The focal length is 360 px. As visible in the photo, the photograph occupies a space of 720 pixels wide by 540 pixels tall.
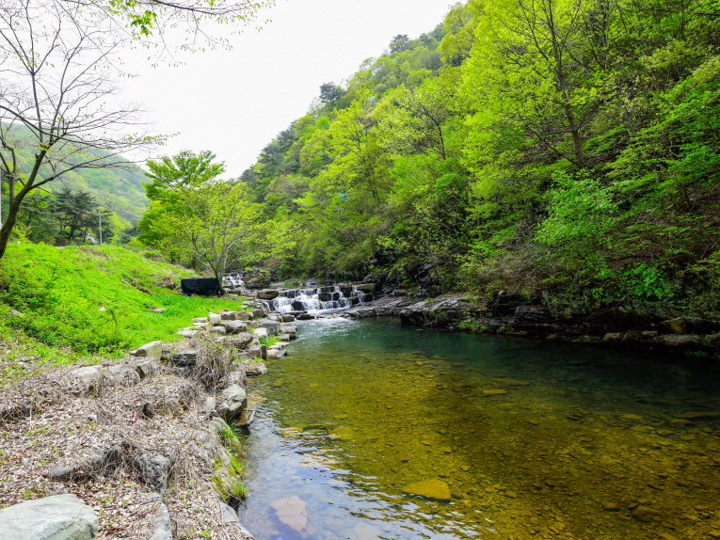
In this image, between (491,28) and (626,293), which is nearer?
(626,293)

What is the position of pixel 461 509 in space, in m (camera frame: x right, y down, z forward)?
(0.92, 2.25, 3.65)

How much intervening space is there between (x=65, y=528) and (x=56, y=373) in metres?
3.21

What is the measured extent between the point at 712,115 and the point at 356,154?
18.0 meters

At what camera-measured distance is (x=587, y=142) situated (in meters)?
10.1

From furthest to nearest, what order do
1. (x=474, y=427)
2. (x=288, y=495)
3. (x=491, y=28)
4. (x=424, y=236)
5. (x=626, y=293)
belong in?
(x=424, y=236)
(x=491, y=28)
(x=626, y=293)
(x=474, y=427)
(x=288, y=495)

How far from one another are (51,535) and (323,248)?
2346cm

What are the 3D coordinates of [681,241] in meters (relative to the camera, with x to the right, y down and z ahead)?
(6.55, -0.62, 8.26)

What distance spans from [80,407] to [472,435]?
4681mm

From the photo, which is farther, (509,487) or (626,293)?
(626,293)

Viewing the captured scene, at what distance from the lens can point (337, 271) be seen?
2373cm

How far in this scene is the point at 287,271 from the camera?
92.0 ft

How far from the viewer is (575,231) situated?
8.80m

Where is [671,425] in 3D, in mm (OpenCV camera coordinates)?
(4075, 2050, 5404)

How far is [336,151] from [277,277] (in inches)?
427

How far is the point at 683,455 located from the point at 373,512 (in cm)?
366

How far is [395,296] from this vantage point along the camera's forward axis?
736 inches

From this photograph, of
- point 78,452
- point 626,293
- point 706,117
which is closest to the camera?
point 78,452

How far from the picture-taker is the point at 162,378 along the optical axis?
16.0ft

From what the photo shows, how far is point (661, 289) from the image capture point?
8.72 meters

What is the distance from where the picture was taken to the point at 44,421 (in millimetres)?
3074

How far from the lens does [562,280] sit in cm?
1063
